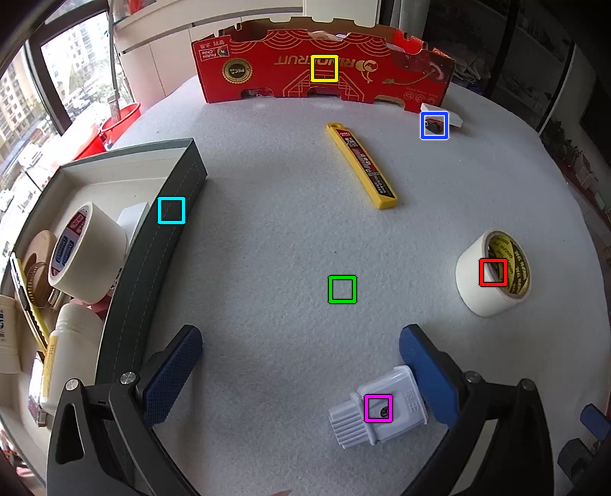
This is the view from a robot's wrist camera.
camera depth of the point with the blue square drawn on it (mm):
191
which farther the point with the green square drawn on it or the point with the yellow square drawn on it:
point with the yellow square drawn on it
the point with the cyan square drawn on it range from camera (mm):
121
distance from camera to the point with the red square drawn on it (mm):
93
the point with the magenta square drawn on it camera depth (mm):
84
